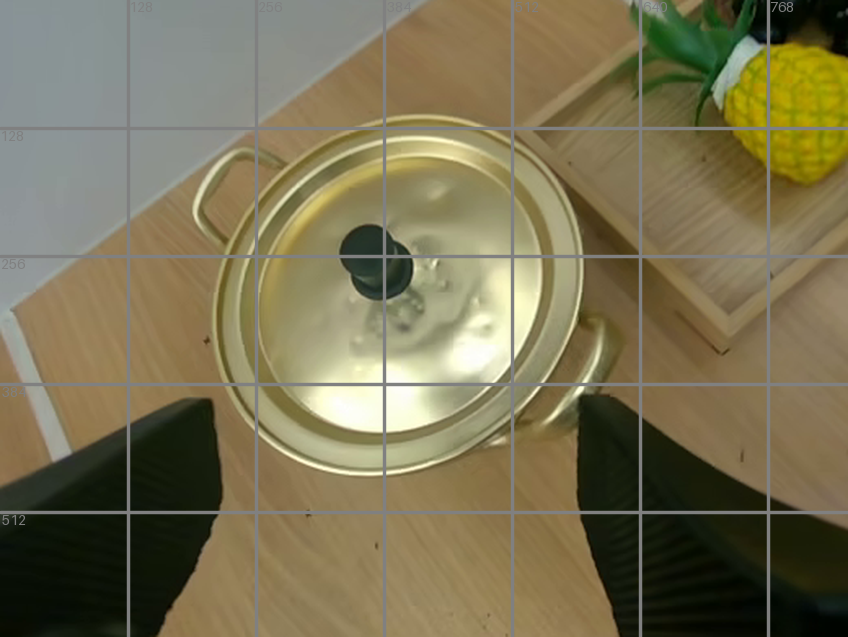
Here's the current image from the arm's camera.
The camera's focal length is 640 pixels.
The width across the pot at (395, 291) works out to 16.5 centimetres.
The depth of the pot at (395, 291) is 26.8 centimetres.
